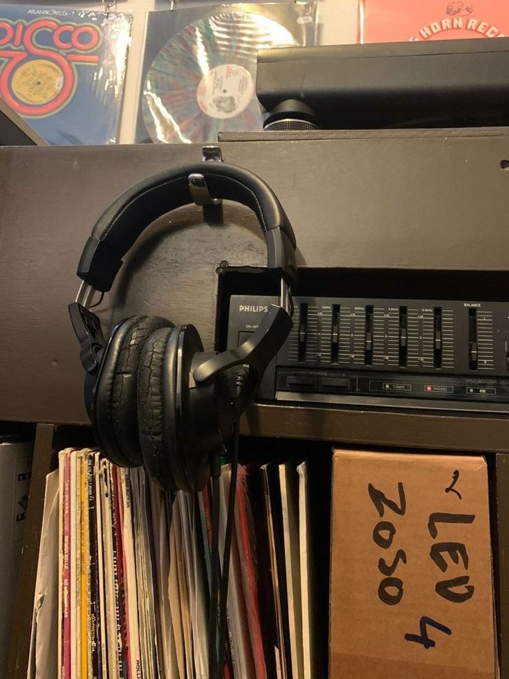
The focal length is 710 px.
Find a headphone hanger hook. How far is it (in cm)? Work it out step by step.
Location: (203, 189)
Endpoints: (206, 145), (207, 221)
Span in pixels = sqrt((207 - 206)^2 + (221 - 145)^2) = 76 px
True span ≈ 6.4 cm
Distance from the camera = focal length * true span / span in pixels = 710 * 6.4 / 76 = 59.8 cm
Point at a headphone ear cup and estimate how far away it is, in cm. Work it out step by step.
Location: (160, 409)
Endpoints: (157, 330), (167, 489)
Span in pixels = sqrt((167 - 157)^2 + (489 - 330)^2) = 159 px
True span ≈ 10.4 cm
Distance from the camera = focal length * true span / span in pixels = 710 * 10.4 / 159 = 46.4 cm
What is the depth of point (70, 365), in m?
0.590
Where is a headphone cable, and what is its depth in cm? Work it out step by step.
Location: (228, 531)
Endpoints: (217, 678), (242, 368)
Span in pixels = sqrt((242 - 217)^2 + (678 - 368)^2) = 311 px
True span ≈ 21.4 cm
Distance from the camera = focal length * true span / span in pixels = 710 * 21.4 / 311 = 48.9 cm
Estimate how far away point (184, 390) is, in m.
0.465
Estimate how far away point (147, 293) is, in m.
0.601
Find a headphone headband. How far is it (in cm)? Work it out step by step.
Location: (177, 196)
Endpoints: (92, 232), (281, 205)
Span in pixels = sqrt((281 - 92)^2 + (232 - 205)^2) = 191 px
True span ≈ 15.3 cm
Distance from the camera = focal length * true span / span in pixels = 710 * 15.3 / 191 = 56.9 cm
